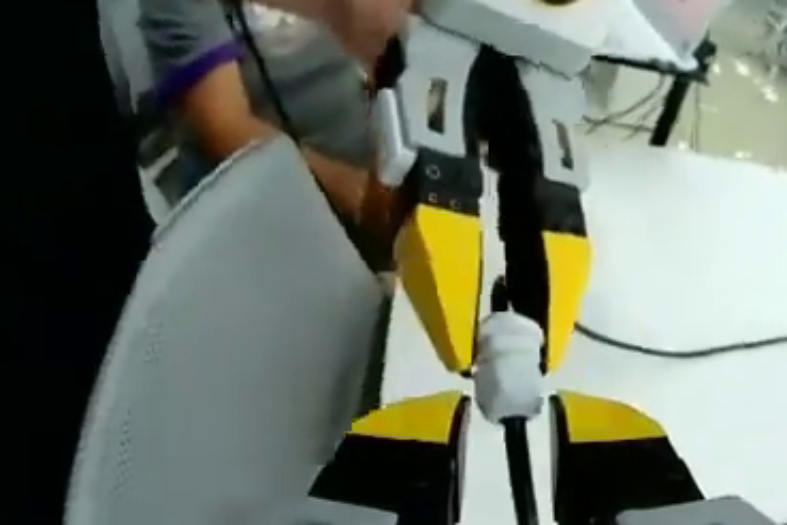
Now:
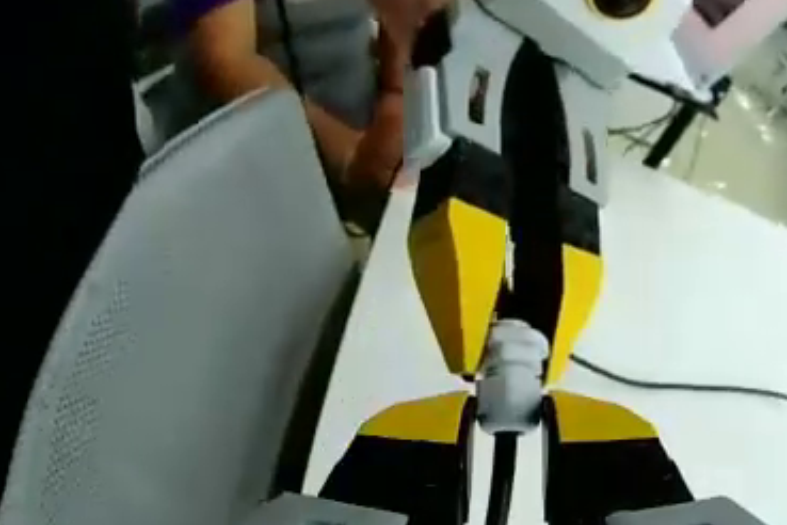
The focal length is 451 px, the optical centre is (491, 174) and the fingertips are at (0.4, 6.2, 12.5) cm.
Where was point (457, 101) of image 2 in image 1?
[416, 115]
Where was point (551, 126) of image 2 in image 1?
[519, 123]
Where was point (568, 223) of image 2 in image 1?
[548, 211]
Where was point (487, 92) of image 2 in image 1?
[446, 101]
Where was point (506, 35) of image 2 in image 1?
[461, 44]
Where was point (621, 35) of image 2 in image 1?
[571, 19]
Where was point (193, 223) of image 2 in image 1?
[211, 278]
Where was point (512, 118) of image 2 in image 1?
[477, 122]
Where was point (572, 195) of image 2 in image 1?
[549, 183]
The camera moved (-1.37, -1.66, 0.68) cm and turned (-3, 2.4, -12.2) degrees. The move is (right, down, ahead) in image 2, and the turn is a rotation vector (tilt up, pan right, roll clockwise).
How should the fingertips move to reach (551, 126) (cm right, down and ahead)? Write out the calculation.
In image 1: (519, 123)
Lens distortion: small
Without the rotation = (519, 123) rotated by (3, -2.4, 12.2) degrees = (513, 104)
Shift in x = 513 - 551 = -38 px
Pixels from centre = 513 - 491 = 22 px
Depth = (focal length · move right - pixels from centre · move ahead) / shift = (451 · (-1.37) - 22 · 0.68) / (-38) = (-617.87 - 14.96) / (-38) = -632.83 / (-38) = 16.7 cm
Right of the camera = (x - centre x) · depth / focal length = (551 - 491) · 16.7 / 451 = 2.2 cm
Down from the camera = (y - centre y) · depth / focal length = (126 - 174) · 16.7 / 451 = -1.8 cm
From the fingertips = (right, down, depth) - fingertips = (2.2, -1.8, 16.7) - (0.4, 6.2, 12.5) = (1.8, -8.0, 4.2) cm
Would the fingertips close on that exact spot? no
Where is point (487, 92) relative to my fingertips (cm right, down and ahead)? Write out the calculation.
In image 1: (446, 101)
Lens distortion: small
Without the rotation = (446, 101) rotated by (3, -2.4, 12.2) degrees = (446, 66)
Shift in x = 446 - 487 = -41 px
Pixels from centre = 446 - 491 = -45 px
Depth = (focal length · move right - pixels from centre · move ahead) / shift = (451 · (-1.37) - (-45) · 0.68) / (-41) = (-617.87 - (-30.6)) / (-41) = -587.27 / (-41) = 14.3 cm
Right of the camera = (x - centre x) · depth / focal length = (487 - 491) · 14.3 / 451 = -0.1 cm
Down from the camera = (y - centre y) · depth / focal length = (92 - 174) · 14.3 / 451 = -2.6 cm
From the fingertips = (right, down, depth) - fingertips = (-0.1, -2.6, 14.3) - (0.4, 6.2, 12.5) = (-0.5, -8.8, 1.8) cm
Would the fingertips close on that exact spot? no
